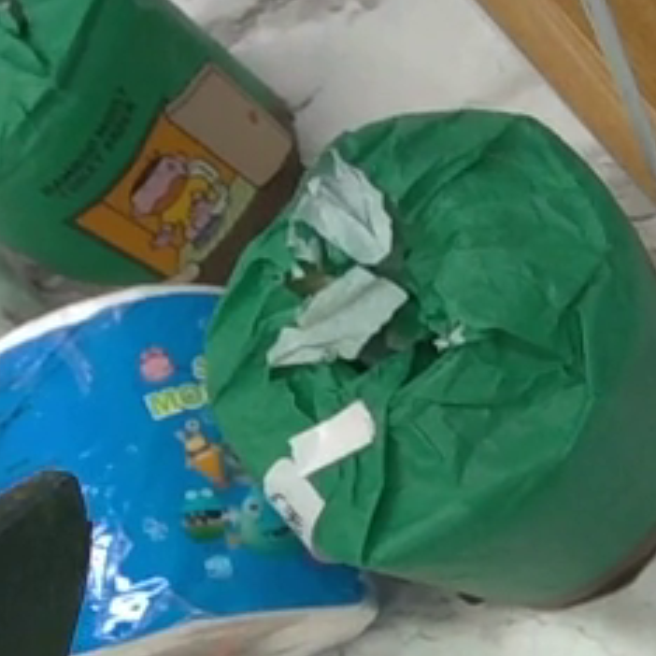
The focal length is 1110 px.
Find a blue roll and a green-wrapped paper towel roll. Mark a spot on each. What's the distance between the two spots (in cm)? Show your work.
Blue roll: at (203, 595), depth ≈ 28.5 cm
Green-wrapped paper towel roll: at (458, 385), depth ≈ 23.6 cm
Gap in the image plane ≈ 8.6 cm
Depth gap = 28.5 - 23.6 = 4.9 cm
Distance = √(gap in the image plane² + depth gap²) = √(8.6² + 4.9²) = 9.9 cm
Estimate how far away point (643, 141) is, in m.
0.262
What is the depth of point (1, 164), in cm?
33.0
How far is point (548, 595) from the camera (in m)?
0.309
